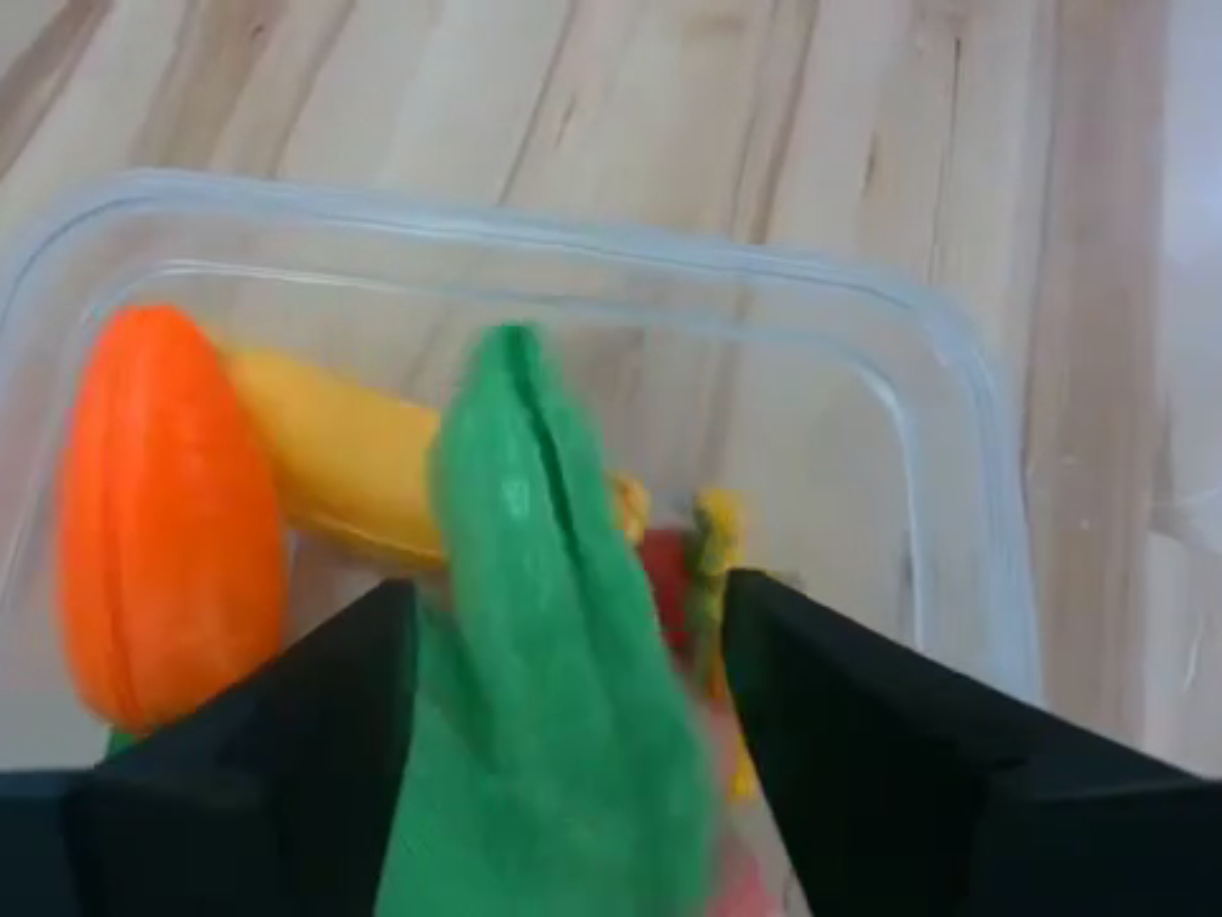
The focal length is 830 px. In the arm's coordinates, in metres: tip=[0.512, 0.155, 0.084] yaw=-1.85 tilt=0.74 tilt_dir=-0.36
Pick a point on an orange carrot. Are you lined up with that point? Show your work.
Orange carrot: pixel (164, 520)
Spot straight below the gripper: (556, 625)
Error right in the image: about -0.060 m
Error up in the image: about 0.017 m
Image right, in the arm's axes = (cos(yaw), sin(yaw)) = (cos(-1.85), sin(-1.85)) = (-0.276, -0.961)
Image up, in the arm's axes = (-sin(yaw), cos(yaw)) = (0.961, -0.276)
Move = error right * image right + error up * image up = -0.060 * (-0.276, -0.961) + 0.017 * (0.961, -0.276) = (0.033, 0.053) m
Target = tip + move = (0.512, 0.155) + (0.033, 0.053) = (0.545, 0.208) m
Length of the move = sqrt(0.033^2 + 0.053^2) = 0.062 m
Lined up (within 0.02 m)? 0.062 >= 0.02, so no
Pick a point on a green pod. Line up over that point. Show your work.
Green pod: pixel (543, 587)
Spot straight below the gripper: (556, 625)
Error right in the image: about -0.003 m
Error up in the image: about 0.005 m
Image right, in the arm's axes = (cos(yaw), sin(yaw)) = (cos(-1.85), sin(-1.85)) = (-0.276, -0.961)
Image up, in the arm's axes = (-sin(yaw), cos(yaw)) = (0.961, -0.276)
Move = error right * image right + error up * image up = -0.003 * (-0.276, -0.961) + 0.005 * (0.961, -0.276) = (0.006, 0.002) m
Target = tip + move = (0.512, 0.155) + (0.006, 0.002) = (0.518, 0.157) m
Length of the move = sqrt(0.006^2 + 0.002^2) = 0.006 m
Lined up already (within 0.02 m)? 0.006 < 0.02, so yes
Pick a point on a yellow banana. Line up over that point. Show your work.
Yellow banana: pixel (334, 459)
Spot straight below the gripper: (556, 625)
Error right in the image: about -0.038 m
Error up in the image: about 0.037 m
Image right, in the arm's axes = (cos(yaw), sin(yaw)) = (cos(-1.85), sin(-1.85)) = (-0.276, -0.961)
Image up, in the arm's axes = (-sin(yaw), cos(yaw)) = (0.961, -0.276)
Move = error right * image right + error up * image up = -0.038 * (-0.276, -0.961) + 0.037 * (0.961, -0.276) = (0.046, 0.026) m
Target = tip + move = (0.512, 0.155) + (0.046, 0.026) = (0.558, 0.181) m
Length of the move = sqrt(0.046^2 + 0.026^2) = 0.053 m
Lined up already (within 0.02 m)? 0.053 >= 0.02, so no
